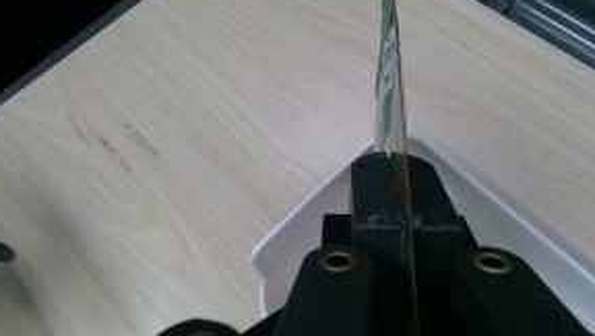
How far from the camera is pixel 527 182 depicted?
33.4 cm

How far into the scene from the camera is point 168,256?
36.6 cm

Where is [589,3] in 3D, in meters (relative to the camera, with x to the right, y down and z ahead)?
(0.779, -0.441, 1.107)

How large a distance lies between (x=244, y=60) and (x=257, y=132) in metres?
0.080

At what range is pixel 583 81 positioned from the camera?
356 mm

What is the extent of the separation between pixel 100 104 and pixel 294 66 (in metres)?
0.188

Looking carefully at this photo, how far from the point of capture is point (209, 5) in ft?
1.531

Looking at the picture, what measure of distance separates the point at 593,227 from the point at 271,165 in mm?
254

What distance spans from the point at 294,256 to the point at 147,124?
8.25 inches

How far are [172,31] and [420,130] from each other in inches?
10.57

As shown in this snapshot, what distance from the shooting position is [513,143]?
348 mm

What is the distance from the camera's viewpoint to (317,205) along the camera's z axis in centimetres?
27.3

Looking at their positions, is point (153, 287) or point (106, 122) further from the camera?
point (106, 122)

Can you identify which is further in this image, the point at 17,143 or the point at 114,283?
the point at 17,143

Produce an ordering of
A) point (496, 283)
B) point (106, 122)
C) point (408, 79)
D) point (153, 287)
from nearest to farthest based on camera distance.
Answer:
point (496, 283) → point (153, 287) → point (408, 79) → point (106, 122)

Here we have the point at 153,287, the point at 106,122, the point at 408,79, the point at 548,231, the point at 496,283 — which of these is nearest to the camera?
the point at 496,283

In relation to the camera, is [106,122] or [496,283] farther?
[106,122]

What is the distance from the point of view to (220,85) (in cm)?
42.3

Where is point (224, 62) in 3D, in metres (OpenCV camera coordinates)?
(-0.069, -0.101, 0.433)

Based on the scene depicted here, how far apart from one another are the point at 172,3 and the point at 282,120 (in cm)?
19.3

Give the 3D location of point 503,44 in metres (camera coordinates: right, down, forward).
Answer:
(0.186, -0.112, 0.385)

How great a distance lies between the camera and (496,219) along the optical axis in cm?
25.3

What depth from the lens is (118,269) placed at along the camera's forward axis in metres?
0.370
